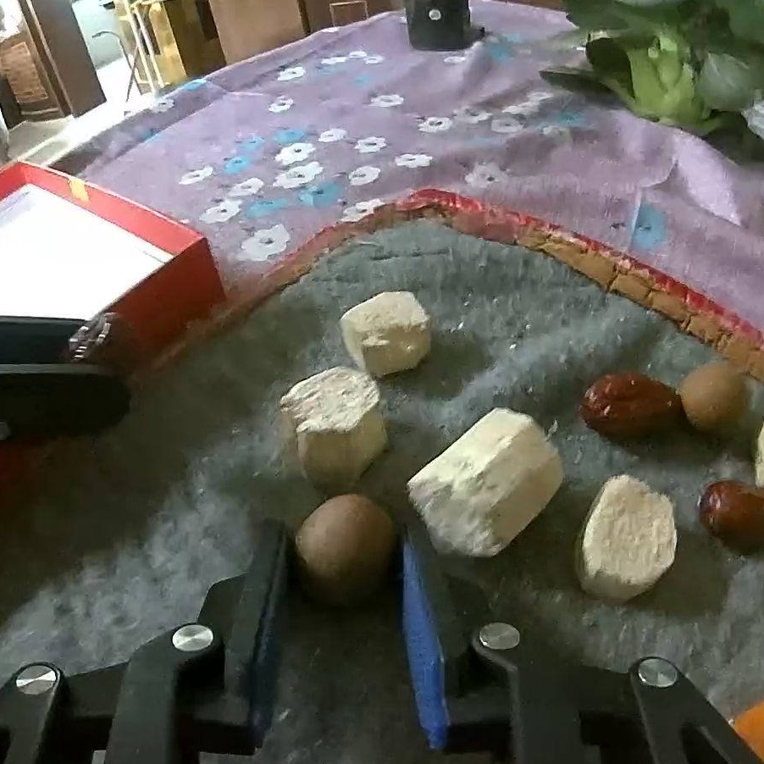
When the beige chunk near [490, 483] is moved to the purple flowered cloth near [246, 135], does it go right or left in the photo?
Left

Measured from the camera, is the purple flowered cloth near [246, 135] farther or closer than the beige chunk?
Farther

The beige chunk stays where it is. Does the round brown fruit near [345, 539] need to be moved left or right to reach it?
Right

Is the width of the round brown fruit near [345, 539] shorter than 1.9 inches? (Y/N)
Y

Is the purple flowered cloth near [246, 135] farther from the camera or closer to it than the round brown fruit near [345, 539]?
Farther

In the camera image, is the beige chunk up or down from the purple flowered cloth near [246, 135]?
Down

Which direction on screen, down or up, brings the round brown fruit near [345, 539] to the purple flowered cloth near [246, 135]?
Up

